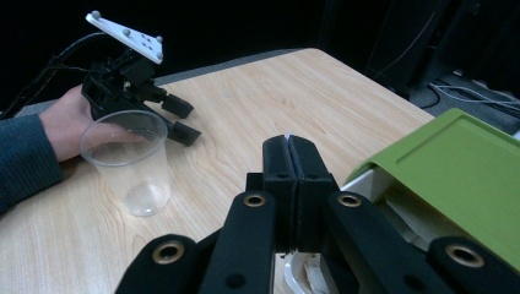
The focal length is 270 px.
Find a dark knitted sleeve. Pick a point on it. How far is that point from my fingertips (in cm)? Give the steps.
Where the fingertips would meet: pixel (280, 162), depth ≈ 11.2 cm
Dark knitted sleeve: pixel (30, 165), depth ≈ 26.0 cm
Forward = object depth - fingertip depth = 26.0 - 11.2 = 14.8 cm
Right of the fingertips ≈ -23.5 cm
Down from the fingertips ≈ 1.2 cm
Distance = sqrt(forward^2 + right^2 + down^2) = sqrt(14.8^2 + (-23.5)^2 + 1.2^2) = 27.8 cm
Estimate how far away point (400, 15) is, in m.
1.250
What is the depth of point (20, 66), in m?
0.931
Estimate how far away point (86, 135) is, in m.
0.226
